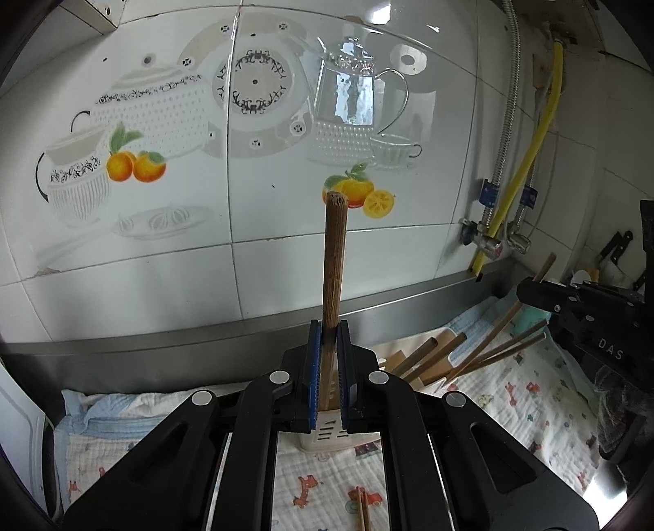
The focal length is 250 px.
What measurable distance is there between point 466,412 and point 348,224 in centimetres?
26.2

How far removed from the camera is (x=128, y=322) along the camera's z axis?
0.774 feet

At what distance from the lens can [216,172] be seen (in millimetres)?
209

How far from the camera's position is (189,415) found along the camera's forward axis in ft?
0.186

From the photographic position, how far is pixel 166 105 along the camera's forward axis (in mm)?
155

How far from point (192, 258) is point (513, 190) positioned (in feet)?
1.682

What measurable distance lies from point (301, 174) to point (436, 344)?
0.200 metres

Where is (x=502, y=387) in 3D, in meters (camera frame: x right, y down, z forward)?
(0.313, 0.224, 0.340)

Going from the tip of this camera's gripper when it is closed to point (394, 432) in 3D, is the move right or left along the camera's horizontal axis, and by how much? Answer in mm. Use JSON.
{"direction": "right", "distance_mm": 17}

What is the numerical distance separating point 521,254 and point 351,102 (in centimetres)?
59.0

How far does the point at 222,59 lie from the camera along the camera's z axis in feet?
0.503

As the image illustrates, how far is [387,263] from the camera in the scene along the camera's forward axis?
1.190ft

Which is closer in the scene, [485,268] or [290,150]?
[290,150]

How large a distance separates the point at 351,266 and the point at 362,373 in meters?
0.255

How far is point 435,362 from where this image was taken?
0.169 metres

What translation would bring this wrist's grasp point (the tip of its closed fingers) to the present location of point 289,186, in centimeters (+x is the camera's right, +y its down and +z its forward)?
(-4.2, -11.5, 11.7)

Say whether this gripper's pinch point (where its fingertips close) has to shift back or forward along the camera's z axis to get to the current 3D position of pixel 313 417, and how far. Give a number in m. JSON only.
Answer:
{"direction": "back", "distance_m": 0.061}

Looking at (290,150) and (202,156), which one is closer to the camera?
(202,156)

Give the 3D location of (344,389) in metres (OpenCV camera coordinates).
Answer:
(0.005, 0.042, 0.077)

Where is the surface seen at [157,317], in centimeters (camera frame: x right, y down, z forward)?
(-21.2, 6.5, 25.3)

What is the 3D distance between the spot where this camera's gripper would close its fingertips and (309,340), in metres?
0.028

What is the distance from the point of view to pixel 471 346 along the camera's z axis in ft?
1.422

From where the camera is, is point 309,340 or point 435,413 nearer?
point 435,413

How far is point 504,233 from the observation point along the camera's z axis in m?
0.425

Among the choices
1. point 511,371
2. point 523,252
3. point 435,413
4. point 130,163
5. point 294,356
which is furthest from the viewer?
point 523,252

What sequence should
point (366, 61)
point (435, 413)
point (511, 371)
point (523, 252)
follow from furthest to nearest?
point (523, 252) > point (511, 371) > point (366, 61) > point (435, 413)

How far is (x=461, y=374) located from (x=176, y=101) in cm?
41.0
